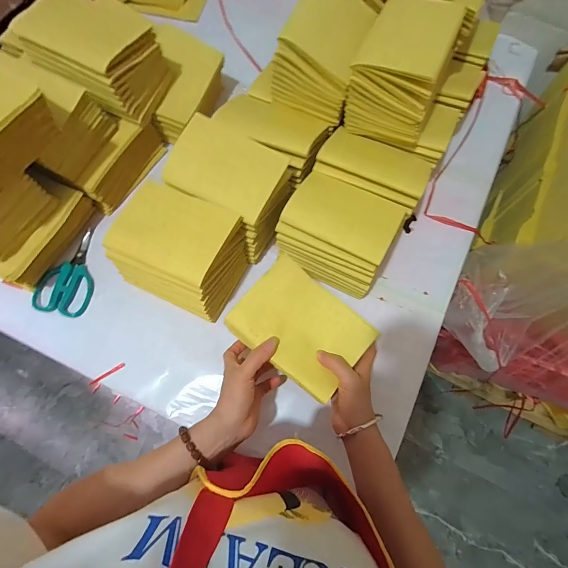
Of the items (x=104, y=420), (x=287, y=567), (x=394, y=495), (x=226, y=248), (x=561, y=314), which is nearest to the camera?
(x=287, y=567)

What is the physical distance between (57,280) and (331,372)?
455mm

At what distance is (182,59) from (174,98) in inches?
2.53

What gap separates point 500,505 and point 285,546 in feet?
4.93

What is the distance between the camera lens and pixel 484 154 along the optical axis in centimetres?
63.3

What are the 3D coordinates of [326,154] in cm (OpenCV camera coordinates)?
(6.5, -19.7, 51.7)

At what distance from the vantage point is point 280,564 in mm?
195

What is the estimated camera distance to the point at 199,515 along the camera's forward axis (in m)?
0.20

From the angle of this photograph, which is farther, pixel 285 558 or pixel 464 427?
pixel 464 427

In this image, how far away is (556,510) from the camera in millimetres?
1224

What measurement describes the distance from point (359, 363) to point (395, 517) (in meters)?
0.16

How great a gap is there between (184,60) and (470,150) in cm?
54.2

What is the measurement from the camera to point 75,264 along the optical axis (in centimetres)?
54.9

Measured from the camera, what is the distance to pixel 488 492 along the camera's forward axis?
1240 mm

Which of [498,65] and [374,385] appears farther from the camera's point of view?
[498,65]

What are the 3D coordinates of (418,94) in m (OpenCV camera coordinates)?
(0.184, -0.255, 0.459)

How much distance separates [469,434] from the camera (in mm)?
1331

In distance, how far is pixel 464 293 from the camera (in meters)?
0.56

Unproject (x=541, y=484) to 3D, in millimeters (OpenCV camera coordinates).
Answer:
(993, 777, 1221)

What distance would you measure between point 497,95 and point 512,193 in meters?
0.20

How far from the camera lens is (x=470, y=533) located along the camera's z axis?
1146 millimetres

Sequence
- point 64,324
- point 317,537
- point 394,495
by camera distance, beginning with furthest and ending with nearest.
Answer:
point 64,324, point 394,495, point 317,537

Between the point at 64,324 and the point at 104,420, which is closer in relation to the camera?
the point at 64,324
